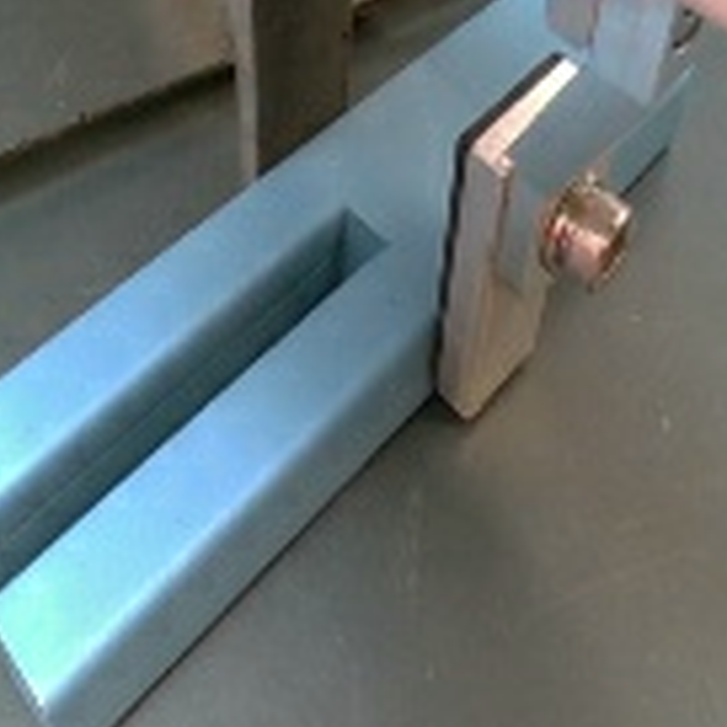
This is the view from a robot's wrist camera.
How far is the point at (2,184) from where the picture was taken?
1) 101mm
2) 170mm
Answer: 2)
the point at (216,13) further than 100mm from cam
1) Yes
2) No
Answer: 1)
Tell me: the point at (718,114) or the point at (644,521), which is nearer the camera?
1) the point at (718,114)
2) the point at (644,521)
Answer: 2)
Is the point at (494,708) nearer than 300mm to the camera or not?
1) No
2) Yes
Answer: 2)
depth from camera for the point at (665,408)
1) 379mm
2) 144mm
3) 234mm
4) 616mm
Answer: 2)
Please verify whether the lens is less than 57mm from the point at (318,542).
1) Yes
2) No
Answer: 2)
